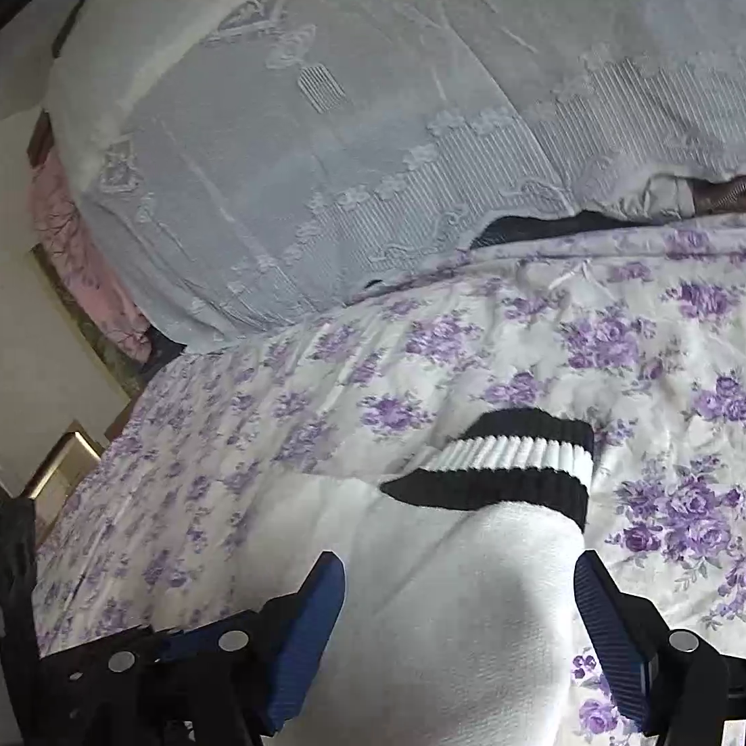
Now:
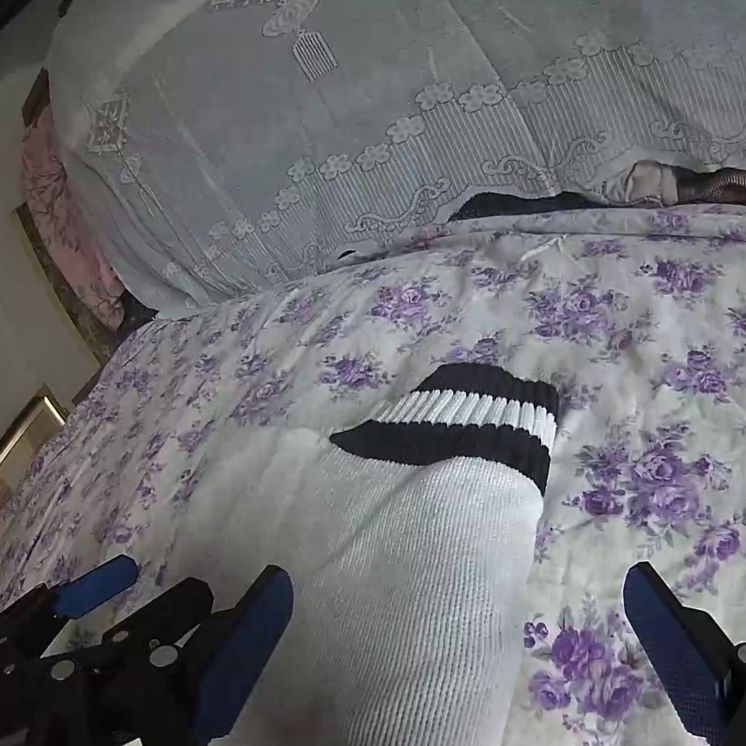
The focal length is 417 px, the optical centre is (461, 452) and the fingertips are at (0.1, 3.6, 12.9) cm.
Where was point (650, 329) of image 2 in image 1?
[680, 357]
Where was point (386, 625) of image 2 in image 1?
[443, 662]
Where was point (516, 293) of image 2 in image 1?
[547, 324]
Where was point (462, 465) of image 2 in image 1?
[509, 510]
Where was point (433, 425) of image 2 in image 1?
[478, 472]
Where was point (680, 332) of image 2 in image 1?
[708, 359]
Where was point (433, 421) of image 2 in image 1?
[479, 467]
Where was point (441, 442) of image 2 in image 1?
[487, 487]
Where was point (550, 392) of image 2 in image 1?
[587, 430]
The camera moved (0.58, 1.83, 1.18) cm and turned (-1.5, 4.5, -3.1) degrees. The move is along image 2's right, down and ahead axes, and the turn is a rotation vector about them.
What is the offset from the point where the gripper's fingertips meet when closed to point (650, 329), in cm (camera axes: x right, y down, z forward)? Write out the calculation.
In image 1: (680, 357)
Lens distortion: too large to triangulate
Depth by eye ≈ 25.6 cm
Right of the camera ≈ 13.0 cm
Down from the camera ≈ -8.4 cm
Offset = (right, down, depth) - fingertips = (13.0, -8.4, 25.6) - (0.1, 3.6, 12.9) = (12.9, -12.0, 12.7) cm
Would closing now pinch that exact spot? no
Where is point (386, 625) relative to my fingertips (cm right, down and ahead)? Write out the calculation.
In image 1: (443, 662)
Lens distortion: too large to triangulate
Depth by eye ≈ 12.3 cm
Right of the camera ≈ -2.4 cm
Down from the camera ≈ 5.5 cm
Offset = (right, down, depth) - fingertips = (-2.4, 5.5, 12.3) - (0.1, 3.6, 12.9) = (-2.5, 1.9, -0.6) cm
Would closing now pinch that exact spot? maybe
